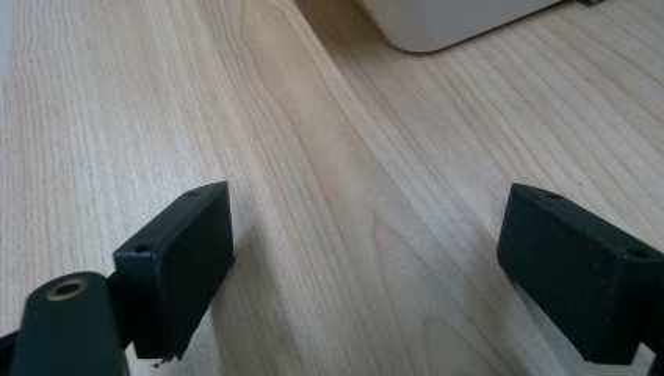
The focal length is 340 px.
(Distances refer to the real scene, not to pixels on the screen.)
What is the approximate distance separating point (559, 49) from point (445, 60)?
0.049 m

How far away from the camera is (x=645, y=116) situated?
0.123 metres

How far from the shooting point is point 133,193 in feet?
0.364

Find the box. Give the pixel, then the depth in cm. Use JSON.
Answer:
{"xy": [447, 19], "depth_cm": 12.3}

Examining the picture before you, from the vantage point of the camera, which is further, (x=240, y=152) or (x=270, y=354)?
(x=240, y=152)

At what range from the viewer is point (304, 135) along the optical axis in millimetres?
121

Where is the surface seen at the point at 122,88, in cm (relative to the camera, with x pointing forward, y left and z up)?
(13.2, 8.1, 3.9)

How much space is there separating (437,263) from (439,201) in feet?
0.067

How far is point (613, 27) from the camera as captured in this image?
0.146 metres

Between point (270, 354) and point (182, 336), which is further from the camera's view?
point (270, 354)

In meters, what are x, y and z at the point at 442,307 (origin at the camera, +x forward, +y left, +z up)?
(0.094, -0.031, -0.033)

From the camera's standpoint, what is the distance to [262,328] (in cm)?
9.2

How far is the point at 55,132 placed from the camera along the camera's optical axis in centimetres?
12.2

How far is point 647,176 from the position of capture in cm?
11.2

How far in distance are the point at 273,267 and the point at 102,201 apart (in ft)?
0.201

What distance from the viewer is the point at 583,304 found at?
0.214ft

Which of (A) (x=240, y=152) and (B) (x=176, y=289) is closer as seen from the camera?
(B) (x=176, y=289)

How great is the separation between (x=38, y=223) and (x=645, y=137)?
0.676 feet
